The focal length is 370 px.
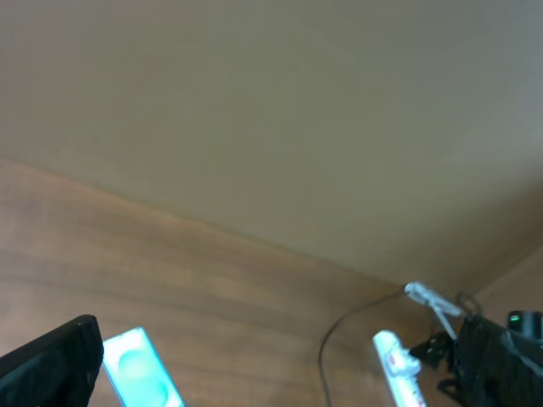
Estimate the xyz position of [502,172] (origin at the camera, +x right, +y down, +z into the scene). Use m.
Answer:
(0.519, -0.070, 0.801)

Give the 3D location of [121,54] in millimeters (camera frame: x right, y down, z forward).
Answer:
(-234, -232, 578)

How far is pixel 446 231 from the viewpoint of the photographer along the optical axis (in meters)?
0.907

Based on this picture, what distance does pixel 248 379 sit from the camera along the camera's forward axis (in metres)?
0.593

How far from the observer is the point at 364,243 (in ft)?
2.981

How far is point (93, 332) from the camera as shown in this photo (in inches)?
3.65

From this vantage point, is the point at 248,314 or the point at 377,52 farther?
the point at 248,314

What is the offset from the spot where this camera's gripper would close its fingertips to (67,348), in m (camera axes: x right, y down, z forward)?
(-0.047, -0.002, -0.014)

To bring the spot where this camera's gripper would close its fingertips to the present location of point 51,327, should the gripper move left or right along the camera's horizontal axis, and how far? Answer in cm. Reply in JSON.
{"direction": "left", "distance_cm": 30.3}

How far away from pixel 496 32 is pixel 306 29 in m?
0.324

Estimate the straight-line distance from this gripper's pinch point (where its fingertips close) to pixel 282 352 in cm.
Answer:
61.9

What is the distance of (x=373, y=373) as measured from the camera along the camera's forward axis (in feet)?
2.419

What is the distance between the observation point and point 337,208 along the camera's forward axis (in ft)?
2.706

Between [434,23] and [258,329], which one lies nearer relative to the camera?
[434,23]

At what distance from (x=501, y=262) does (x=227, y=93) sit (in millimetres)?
888

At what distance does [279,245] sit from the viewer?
0.887 metres

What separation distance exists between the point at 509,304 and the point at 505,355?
111.8 cm

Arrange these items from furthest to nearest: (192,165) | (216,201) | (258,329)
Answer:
(216,201) → (192,165) → (258,329)

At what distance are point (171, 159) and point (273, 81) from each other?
0.244 m

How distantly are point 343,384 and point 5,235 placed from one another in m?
0.625

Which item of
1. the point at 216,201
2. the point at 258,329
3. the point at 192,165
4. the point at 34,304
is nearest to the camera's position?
the point at 34,304

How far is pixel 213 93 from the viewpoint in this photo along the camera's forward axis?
0.630 m

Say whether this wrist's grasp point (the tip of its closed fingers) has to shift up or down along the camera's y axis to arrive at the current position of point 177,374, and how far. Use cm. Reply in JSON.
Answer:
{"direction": "down", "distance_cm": 21.9}

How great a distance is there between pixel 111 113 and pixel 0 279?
306 mm

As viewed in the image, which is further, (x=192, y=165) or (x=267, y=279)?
(x=267, y=279)

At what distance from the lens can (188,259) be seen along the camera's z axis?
28.27 inches

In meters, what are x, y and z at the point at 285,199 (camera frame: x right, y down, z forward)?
(0.031, -0.009, 0.797)
